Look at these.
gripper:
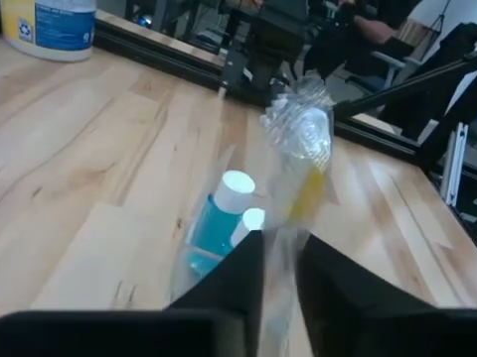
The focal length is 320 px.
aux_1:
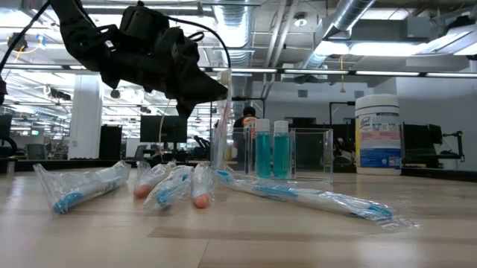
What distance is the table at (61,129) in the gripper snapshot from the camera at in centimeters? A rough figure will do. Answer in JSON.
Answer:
{"value_cm": 34}
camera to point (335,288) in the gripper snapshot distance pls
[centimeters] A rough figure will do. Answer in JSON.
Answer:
{"value_cm": 7}
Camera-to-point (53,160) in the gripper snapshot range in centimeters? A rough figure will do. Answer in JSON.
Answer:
{"value_cm": 30}
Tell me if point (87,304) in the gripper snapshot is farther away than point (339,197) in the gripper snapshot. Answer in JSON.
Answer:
{"value": false}
